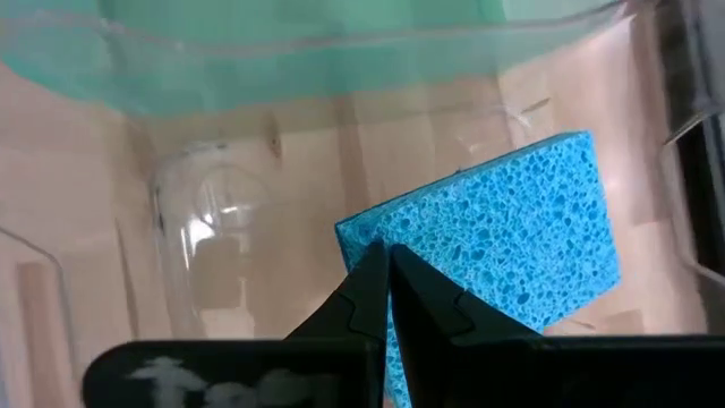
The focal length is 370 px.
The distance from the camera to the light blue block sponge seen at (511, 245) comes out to 5.9 inches.
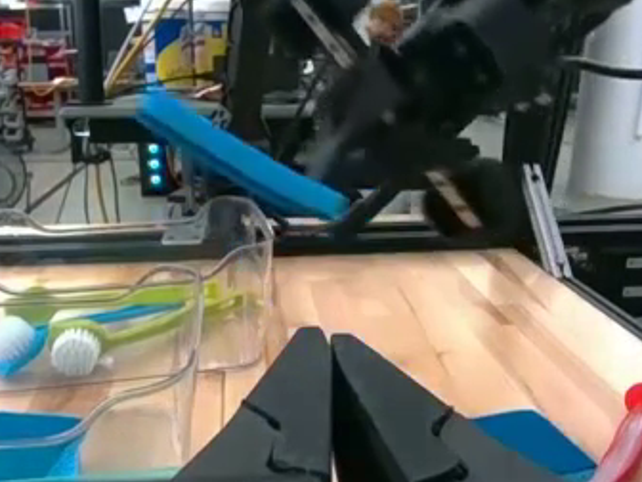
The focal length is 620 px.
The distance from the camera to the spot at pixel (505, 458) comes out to 2.6 inches.
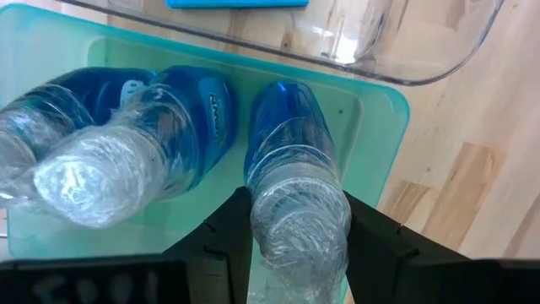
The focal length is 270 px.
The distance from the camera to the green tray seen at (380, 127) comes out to 9.7 inches.
